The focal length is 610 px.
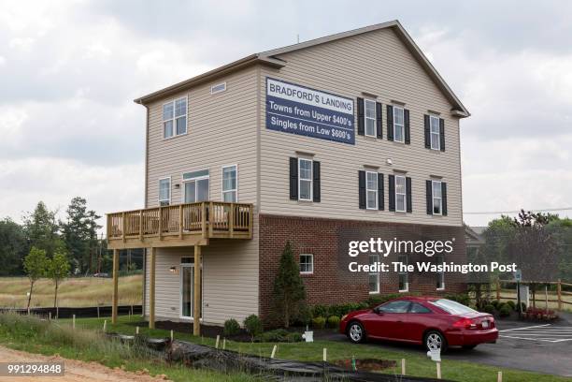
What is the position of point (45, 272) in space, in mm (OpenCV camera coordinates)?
(-13187, 4481, 33188)

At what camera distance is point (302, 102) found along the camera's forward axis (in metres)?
23.8

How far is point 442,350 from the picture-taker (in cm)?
1611

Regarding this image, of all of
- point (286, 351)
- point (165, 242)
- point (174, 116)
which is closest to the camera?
point (286, 351)

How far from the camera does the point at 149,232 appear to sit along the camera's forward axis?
22.8 m

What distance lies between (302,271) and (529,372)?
35.7ft

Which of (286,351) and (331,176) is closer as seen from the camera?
(286,351)

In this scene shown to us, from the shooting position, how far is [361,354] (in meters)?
15.8

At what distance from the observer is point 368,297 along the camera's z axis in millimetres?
25625

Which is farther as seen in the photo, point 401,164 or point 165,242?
point 401,164

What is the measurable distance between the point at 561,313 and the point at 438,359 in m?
18.5

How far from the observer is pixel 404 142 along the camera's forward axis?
28.2 metres

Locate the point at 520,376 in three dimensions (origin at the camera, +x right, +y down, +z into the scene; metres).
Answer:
(4.90, 3.89, 12.69)

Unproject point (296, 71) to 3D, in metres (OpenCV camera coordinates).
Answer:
(0.42, -4.67, 23.73)

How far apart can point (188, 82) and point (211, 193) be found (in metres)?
4.80

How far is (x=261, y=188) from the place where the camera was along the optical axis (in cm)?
2188

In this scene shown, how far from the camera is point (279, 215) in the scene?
22.4 meters

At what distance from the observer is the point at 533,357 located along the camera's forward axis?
52.2 feet

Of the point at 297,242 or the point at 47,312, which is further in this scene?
the point at 47,312

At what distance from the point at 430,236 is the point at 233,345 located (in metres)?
13.8

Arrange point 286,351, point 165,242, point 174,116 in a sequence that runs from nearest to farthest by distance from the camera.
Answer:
point 286,351 < point 165,242 < point 174,116

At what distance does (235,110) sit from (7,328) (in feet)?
35.7

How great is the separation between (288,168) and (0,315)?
36.9 feet
